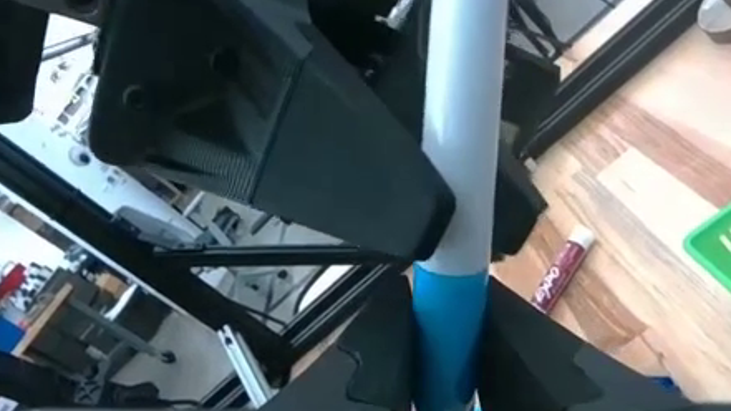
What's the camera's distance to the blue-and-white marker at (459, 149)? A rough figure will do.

Roughly 8cm from the viewpoint.

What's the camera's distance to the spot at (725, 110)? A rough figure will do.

Roughly 44cm from the viewpoint.

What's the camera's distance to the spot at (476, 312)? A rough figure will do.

Roughly 8cm from the viewpoint.

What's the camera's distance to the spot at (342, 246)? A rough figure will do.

Roughly 67cm from the viewpoint.

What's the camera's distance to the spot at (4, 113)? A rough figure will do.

Roughly 12cm from the viewpoint.

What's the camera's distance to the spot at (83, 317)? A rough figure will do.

Roughly 409cm from the viewpoint.

